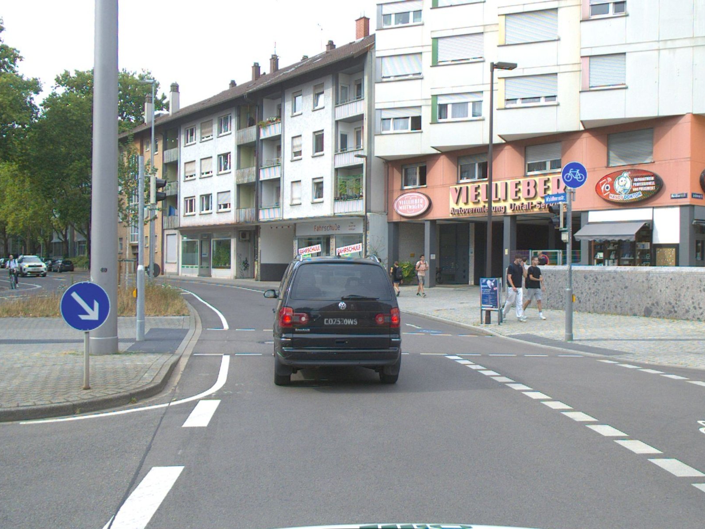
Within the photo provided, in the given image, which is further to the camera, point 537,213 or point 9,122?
point 9,122

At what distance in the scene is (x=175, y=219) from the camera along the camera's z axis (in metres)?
61.9

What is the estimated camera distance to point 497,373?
11.3 metres

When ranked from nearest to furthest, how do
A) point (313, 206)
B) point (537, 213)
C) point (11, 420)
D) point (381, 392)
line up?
point (11, 420), point (381, 392), point (537, 213), point (313, 206)

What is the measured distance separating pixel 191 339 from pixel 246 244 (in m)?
38.2

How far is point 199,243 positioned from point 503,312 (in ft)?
136

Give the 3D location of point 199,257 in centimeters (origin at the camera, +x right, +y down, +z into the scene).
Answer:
(-1240, -53, 5828)

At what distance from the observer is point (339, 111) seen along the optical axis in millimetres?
43001

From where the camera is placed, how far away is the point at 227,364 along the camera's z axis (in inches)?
475

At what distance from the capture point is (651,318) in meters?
20.2

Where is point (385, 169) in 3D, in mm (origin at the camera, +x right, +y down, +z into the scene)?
(1945, -5280, 41561)

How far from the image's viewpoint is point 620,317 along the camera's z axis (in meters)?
20.5

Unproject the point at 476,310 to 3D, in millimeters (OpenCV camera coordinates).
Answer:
(4189, 1489, 24003)

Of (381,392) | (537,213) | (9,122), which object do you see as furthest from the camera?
(9,122)

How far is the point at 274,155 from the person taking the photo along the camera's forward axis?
51.2m

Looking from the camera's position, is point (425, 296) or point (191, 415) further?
point (425, 296)

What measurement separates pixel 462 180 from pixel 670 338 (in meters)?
21.4

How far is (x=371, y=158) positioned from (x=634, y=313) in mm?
22326

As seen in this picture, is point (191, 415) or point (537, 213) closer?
point (191, 415)

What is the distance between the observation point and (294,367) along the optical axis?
8.86m

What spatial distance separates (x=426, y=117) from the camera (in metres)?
38.1

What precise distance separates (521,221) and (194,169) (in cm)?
3018

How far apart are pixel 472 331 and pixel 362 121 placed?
2570 cm
